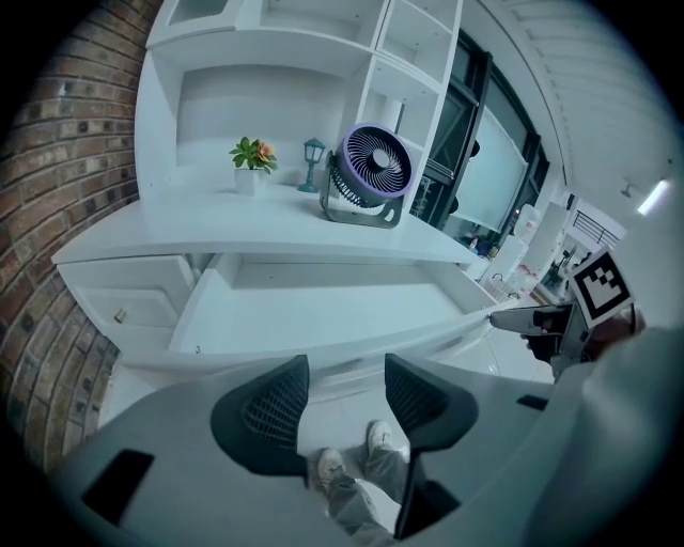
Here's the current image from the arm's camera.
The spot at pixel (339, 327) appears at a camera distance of 26 centimetres.
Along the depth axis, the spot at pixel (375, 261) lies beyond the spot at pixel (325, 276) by 9 centimetres.
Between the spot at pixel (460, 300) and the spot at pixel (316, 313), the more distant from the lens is the spot at pixel (460, 300).
